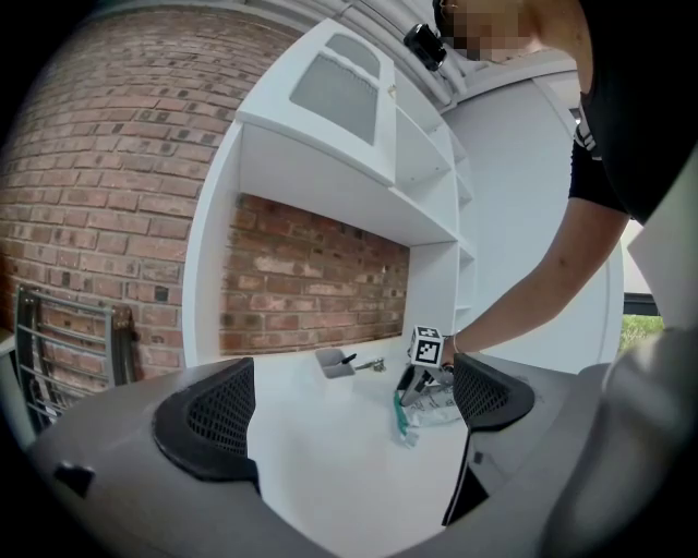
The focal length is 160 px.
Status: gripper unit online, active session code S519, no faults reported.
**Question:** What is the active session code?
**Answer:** S519

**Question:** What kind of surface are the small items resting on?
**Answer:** A white desktop

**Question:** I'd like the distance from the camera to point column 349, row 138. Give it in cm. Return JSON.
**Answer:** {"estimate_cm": 23.9}

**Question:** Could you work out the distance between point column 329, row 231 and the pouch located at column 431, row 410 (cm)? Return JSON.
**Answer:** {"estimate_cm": 61.0}

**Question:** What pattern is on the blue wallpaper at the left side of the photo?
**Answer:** There is no blue wallpaper there; the wall is made of reddish brick.

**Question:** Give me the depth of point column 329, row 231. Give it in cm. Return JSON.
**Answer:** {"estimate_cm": 58.9}

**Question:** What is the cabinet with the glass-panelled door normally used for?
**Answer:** It is normally used for storing or displaying things.

